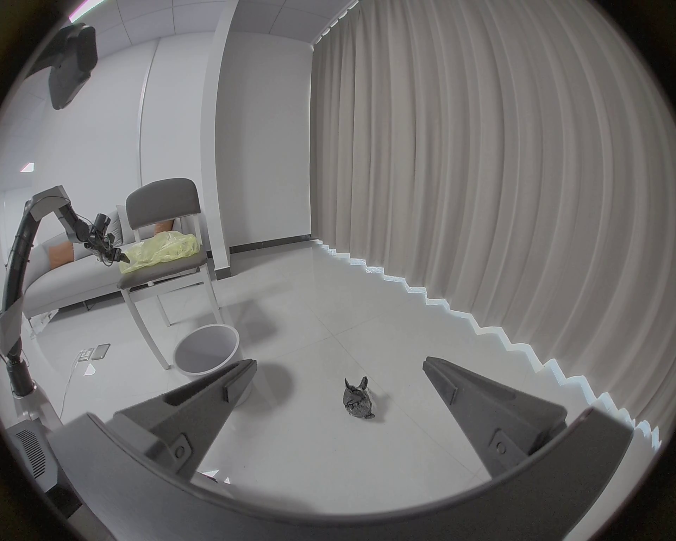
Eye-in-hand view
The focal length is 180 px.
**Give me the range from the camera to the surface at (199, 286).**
130.7 centimeters.

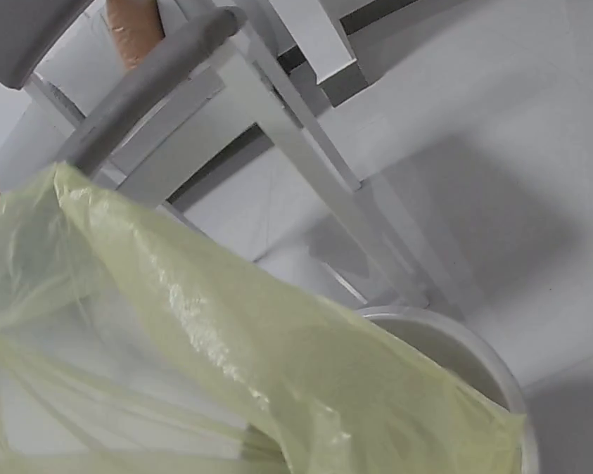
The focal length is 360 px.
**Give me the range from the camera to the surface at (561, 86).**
63.0 centimeters.

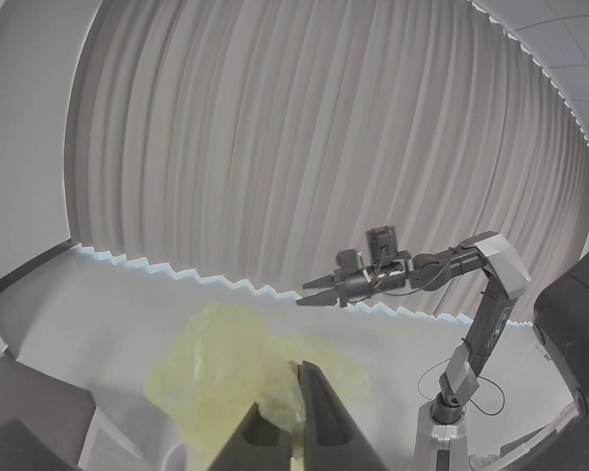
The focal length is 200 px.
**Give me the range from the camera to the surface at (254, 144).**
120.9 centimeters.

